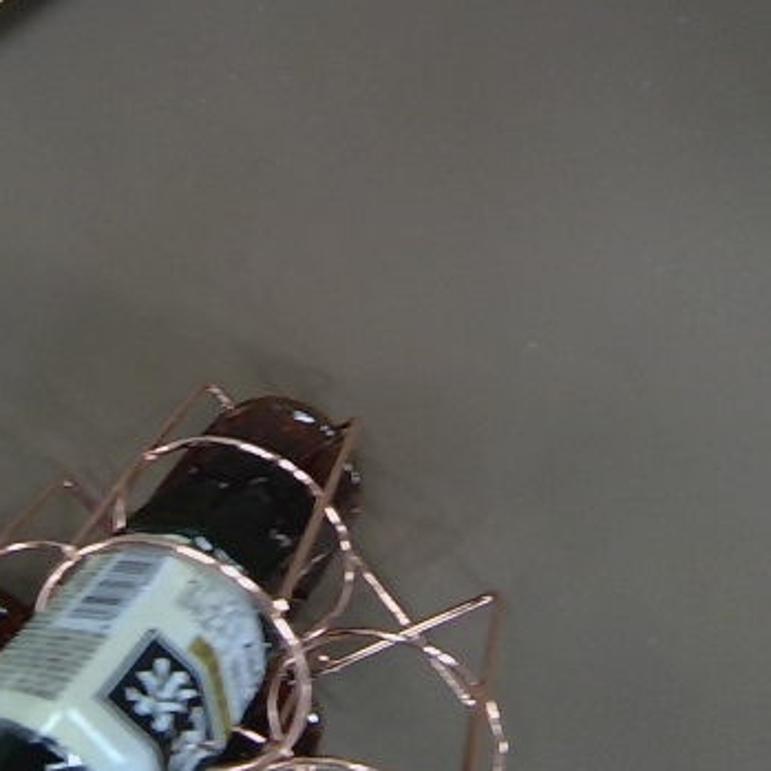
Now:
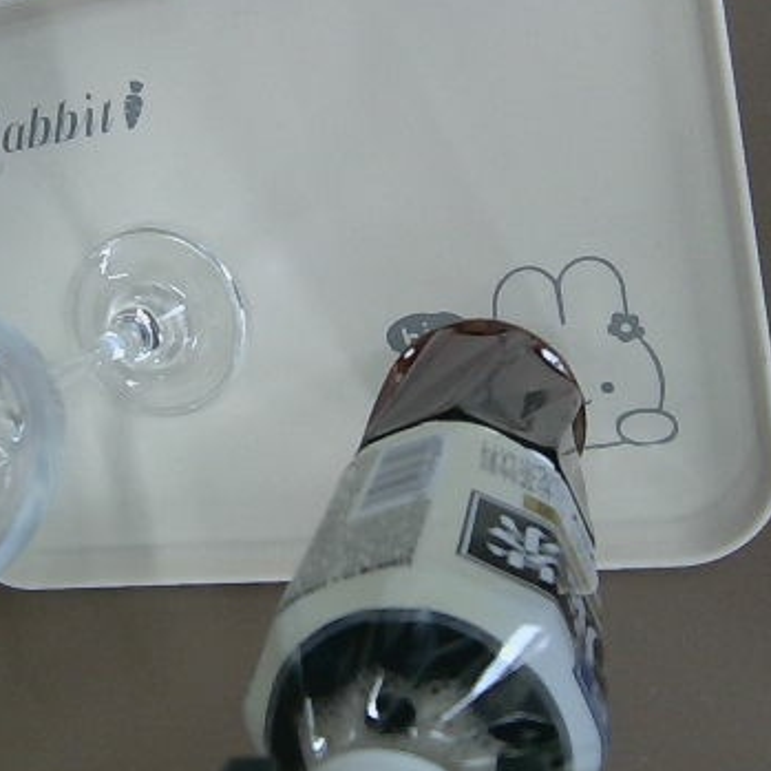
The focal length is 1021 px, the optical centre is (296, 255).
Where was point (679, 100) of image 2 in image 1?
out of view
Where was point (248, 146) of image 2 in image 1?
out of view
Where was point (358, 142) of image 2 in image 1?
out of view
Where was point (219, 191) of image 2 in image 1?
out of view
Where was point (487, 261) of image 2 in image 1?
out of view
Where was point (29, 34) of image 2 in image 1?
out of view
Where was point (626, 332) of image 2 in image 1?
out of view
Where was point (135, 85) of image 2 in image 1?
out of view
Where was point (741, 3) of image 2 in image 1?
out of view
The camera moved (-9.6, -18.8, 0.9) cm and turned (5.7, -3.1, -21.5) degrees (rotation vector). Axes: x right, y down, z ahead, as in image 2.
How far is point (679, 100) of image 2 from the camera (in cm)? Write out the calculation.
Same point in image 1: out of view, so can't triangulate
Estimated depth ≈ 31.5 cm
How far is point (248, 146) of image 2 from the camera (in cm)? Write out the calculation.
Same point in image 1: out of view, so can't triangulate
Estimated depth ≈ 36.1 cm
